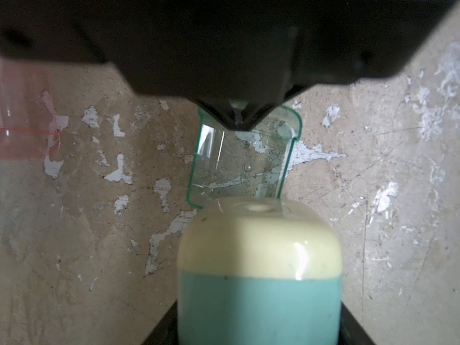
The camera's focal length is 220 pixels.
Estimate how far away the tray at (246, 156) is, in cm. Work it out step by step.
Physical size ≈ 6.6 cm
Edges: (193, 159), (290, 156)
Size in the image = √((290 - 193)² + (159 - 156)²) = 97 px
Distance from the camera = focal length · physical size / size in the image = 220 · 6.6 / 97 = 15.0 cm
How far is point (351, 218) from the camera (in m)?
0.138
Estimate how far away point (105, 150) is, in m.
0.160
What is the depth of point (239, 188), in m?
0.147
